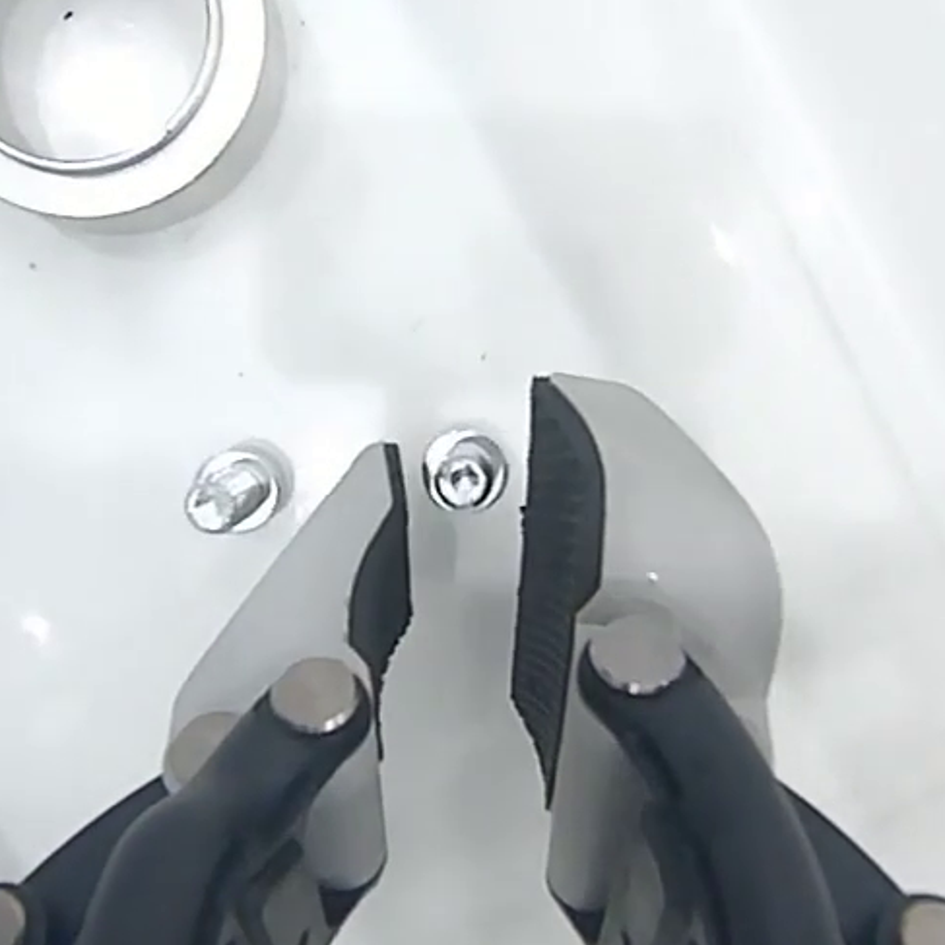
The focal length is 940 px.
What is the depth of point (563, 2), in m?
0.142
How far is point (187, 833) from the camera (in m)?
0.073
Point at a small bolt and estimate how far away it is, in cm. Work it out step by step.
Pixel: (241, 484)
Opposite edges: (189, 488), (288, 488)
Size in the image = 288 - 189 = 99 px
Actual size ≈ 1.5 cm
Depth = focal length · actual size / size in the image = 940 · 1.5 / 99 = 14.2 cm
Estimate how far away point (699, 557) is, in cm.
9.7
